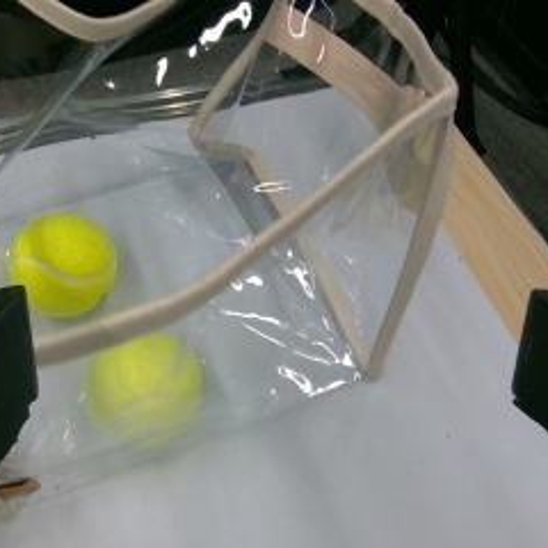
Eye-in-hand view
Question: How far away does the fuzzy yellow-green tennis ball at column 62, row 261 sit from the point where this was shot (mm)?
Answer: The depth is 298 mm.

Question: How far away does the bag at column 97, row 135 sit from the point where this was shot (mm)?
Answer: The depth is 407 mm.

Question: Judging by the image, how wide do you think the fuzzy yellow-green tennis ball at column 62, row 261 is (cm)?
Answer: I'd say 6.2 cm.

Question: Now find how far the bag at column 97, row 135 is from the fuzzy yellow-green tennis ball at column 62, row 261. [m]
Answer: Somewhere around 0.152 m.

